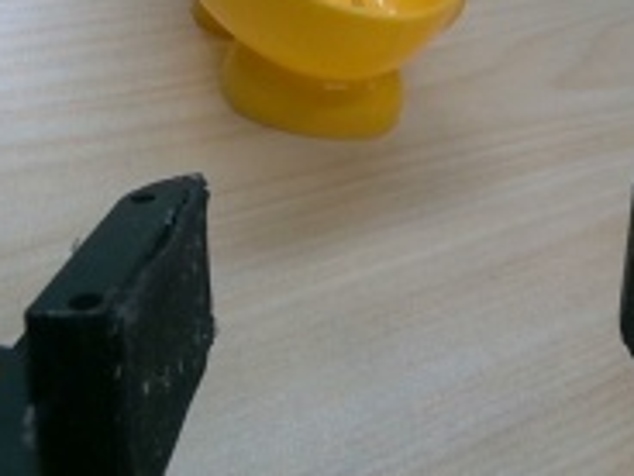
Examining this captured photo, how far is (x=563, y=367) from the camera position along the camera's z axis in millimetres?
169

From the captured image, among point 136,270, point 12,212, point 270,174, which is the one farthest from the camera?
point 270,174

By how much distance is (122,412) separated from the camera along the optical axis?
69mm

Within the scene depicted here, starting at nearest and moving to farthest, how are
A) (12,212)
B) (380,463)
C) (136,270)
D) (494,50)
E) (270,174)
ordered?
1. (136,270)
2. (380,463)
3. (12,212)
4. (270,174)
5. (494,50)

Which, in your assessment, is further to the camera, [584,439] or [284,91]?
[284,91]

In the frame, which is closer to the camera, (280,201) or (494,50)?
(280,201)

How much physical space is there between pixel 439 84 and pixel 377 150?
4.3 centimetres

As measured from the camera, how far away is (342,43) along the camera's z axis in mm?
158

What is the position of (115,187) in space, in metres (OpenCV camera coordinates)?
(-0.047, -0.012, 0.178)

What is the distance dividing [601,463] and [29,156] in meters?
0.14

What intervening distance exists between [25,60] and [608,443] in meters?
0.17

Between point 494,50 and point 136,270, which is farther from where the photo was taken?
point 494,50

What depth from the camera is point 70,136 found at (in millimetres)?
187

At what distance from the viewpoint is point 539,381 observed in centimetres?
16.5

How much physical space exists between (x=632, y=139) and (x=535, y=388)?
0.11 meters

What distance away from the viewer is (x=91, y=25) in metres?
0.22

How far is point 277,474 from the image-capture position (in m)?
0.14

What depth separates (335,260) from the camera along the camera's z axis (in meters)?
0.18

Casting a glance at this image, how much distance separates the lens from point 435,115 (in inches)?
8.69

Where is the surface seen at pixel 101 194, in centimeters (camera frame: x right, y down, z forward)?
(-5.0, -1.0, 17.5)

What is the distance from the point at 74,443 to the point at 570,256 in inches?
5.96

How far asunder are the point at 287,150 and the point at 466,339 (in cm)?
6.8

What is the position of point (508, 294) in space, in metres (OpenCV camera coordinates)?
(0.046, 0.014, 0.180)
